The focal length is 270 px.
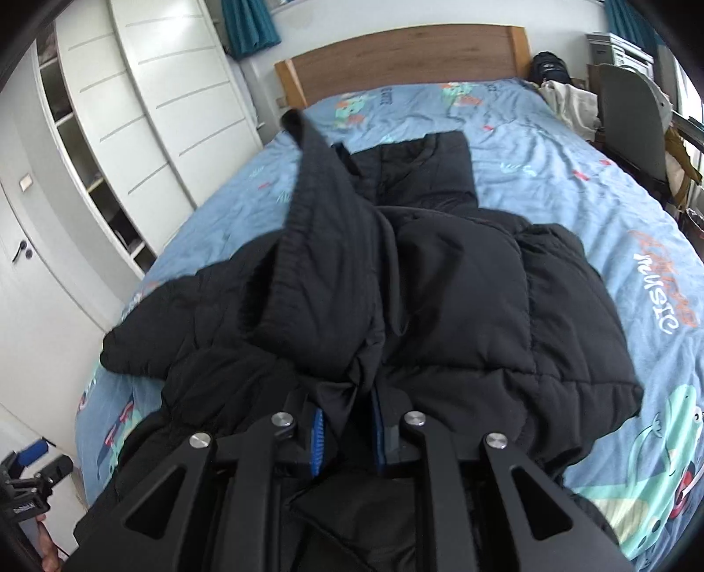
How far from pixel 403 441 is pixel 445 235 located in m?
0.114

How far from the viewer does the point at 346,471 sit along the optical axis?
161 mm

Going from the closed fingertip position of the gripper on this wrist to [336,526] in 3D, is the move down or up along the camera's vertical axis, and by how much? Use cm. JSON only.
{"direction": "down", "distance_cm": 11.4}

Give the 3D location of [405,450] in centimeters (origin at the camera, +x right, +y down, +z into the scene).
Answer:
(1.7, 4.4, 6.8)

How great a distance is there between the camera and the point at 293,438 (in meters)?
0.072

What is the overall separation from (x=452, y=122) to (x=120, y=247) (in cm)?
139.5

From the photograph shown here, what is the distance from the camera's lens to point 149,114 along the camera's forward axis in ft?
2.668

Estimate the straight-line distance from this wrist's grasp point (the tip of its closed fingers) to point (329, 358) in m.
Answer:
0.048

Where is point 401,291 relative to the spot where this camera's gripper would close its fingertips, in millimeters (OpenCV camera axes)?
(28, -40, 18)

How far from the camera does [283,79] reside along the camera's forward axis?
1397mm

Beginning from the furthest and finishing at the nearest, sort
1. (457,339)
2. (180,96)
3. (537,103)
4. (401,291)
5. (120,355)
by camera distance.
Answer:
(180,96) → (537,103) → (120,355) → (401,291) → (457,339)

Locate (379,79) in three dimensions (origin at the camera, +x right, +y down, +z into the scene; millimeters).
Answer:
(195, -1349, 1276)

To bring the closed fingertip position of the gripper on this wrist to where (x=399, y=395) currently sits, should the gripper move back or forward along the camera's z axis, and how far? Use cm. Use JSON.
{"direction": "back", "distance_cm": 4.2}

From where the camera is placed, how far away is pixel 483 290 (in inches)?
5.02

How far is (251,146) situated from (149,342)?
1.689m

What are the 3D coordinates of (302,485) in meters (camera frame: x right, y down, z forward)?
(-0.034, 0.140, 0.164)

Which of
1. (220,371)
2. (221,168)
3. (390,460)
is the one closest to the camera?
(390,460)

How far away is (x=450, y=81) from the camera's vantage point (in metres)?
1.150

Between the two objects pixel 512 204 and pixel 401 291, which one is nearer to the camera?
pixel 401 291

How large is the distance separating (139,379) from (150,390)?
0.059m

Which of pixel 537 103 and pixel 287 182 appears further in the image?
pixel 537 103

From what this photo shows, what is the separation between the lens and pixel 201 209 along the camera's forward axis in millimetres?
876

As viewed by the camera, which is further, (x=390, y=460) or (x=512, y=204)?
(x=512, y=204)

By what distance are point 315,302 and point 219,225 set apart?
0.710 m

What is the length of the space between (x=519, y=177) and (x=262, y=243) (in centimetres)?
53.5

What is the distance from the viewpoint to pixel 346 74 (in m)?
1.296

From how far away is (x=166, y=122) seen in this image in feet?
3.026
